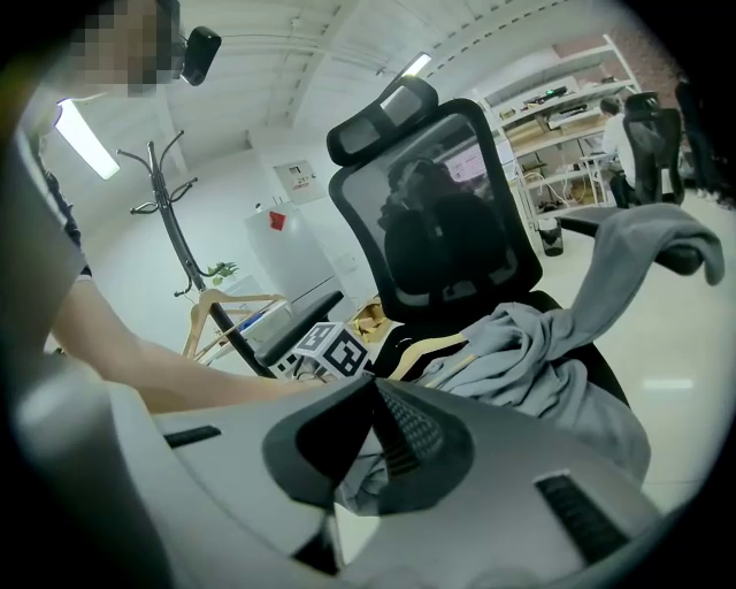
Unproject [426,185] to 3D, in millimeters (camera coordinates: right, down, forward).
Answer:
(147, -287, 409)

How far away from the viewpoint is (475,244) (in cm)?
40.1

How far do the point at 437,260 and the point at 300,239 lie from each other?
1339 millimetres

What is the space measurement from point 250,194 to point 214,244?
2.232ft

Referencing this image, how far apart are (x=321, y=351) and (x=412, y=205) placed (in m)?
0.430

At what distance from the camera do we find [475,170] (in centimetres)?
34.2

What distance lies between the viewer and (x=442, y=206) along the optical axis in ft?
1.340

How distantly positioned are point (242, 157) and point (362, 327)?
2460mm

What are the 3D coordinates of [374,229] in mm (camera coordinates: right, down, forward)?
(10, -192, 504)

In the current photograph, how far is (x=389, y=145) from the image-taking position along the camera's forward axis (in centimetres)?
41.7

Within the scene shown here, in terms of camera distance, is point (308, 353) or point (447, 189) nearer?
point (308, 353)

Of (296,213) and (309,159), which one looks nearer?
(296,213)

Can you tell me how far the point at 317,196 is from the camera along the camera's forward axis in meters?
1.902

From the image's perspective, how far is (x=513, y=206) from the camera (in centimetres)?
32.7

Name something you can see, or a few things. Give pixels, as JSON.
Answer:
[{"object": "coat rack", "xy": [171, 217]}]

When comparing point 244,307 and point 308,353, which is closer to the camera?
point 308,353

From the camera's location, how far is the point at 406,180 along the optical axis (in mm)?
425

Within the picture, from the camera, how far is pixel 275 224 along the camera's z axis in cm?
132.2
